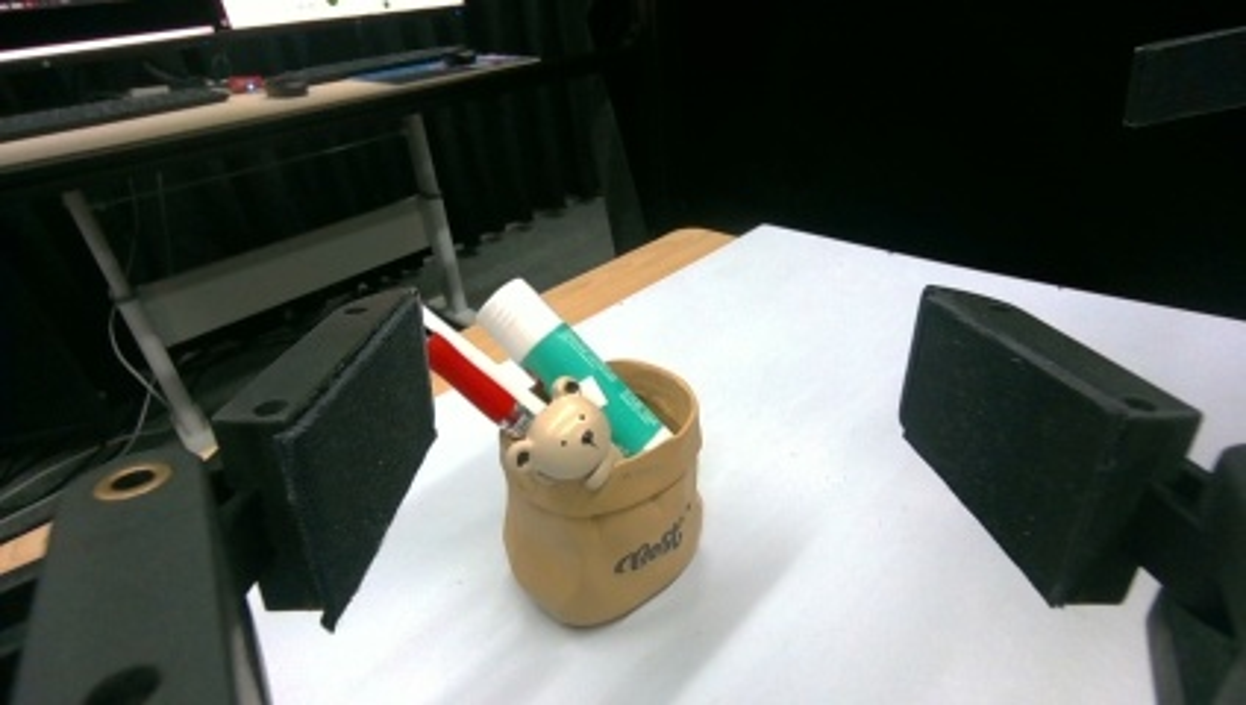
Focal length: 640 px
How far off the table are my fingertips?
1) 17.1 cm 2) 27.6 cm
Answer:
1
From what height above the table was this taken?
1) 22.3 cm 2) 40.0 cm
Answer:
1
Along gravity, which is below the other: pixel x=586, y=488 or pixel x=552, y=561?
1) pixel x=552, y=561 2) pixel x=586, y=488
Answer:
1
